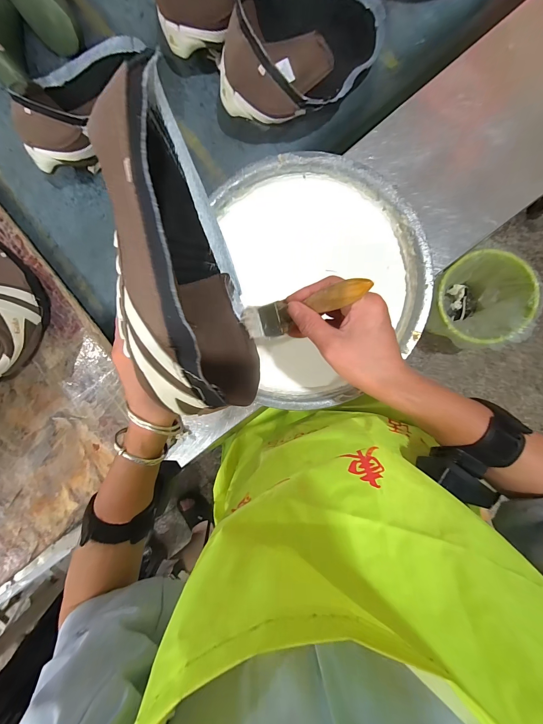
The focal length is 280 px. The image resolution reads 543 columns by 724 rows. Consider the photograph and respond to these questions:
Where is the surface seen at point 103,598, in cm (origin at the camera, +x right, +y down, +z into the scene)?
(-16.4, 23.0, 27.6)

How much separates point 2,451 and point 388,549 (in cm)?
66.4

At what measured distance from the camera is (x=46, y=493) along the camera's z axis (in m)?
0.506

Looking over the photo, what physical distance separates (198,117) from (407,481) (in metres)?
0.632

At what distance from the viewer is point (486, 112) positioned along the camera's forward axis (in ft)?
1.443

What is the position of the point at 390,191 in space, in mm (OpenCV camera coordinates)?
(151, -217, 363)

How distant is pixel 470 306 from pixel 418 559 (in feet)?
3.654

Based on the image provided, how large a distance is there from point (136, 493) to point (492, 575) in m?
0.293

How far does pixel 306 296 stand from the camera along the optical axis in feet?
0.853

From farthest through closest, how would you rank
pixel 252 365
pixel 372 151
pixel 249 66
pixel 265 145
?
pixel 265 145, pixel 372 151, pixel 249 66, pixel 252 365

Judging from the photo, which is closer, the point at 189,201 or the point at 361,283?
the point at 361,283

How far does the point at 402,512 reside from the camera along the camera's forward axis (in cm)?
18.0

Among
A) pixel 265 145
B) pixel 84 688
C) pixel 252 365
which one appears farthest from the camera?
pixel 265 145

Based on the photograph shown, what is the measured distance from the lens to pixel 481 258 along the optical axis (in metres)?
0.811

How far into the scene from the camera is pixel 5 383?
20.25 inches

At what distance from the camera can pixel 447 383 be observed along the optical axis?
1.096 meters

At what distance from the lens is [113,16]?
1.681 feet

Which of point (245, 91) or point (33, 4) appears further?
point (33, 4)

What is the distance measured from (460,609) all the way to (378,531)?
4.6 cm

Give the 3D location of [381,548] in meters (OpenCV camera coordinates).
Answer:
(0.063, 0.107, 0.163)

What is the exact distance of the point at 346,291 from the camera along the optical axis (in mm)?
229

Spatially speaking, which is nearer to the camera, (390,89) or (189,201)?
(189,201)

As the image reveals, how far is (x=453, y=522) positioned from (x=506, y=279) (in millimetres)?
982
